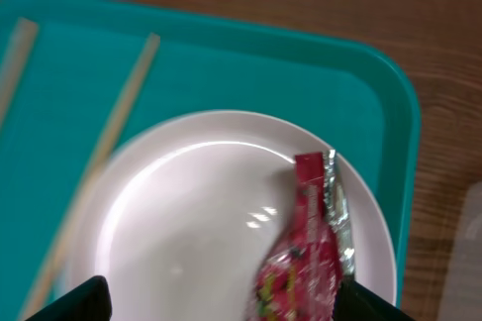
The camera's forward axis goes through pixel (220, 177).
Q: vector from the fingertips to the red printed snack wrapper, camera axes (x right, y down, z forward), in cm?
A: (4.3, 1.3, 8.3)
